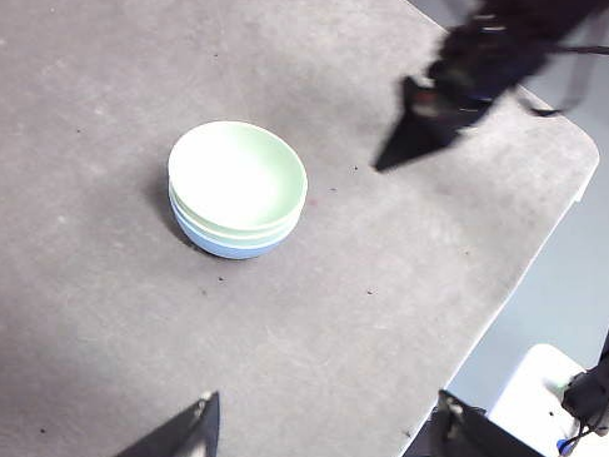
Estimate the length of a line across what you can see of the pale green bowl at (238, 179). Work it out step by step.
Actual span ≈ 14.3 cm
Edge pixels: (170, 178), (305, 178)
Apparent span = 305 − 170 = 135 px
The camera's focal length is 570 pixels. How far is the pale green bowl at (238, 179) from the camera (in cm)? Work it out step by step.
Distance = focal length × actual span / apparent span = 570 × 14.3 / 135 = 60.4 cm
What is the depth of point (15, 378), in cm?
49.2
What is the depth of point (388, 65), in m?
0.870
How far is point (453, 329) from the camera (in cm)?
64.7
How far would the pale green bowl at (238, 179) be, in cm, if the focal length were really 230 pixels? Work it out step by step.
Distance = focal length × actual span / apparent span = 230 × 14.3 / 135 = 24.4 cm
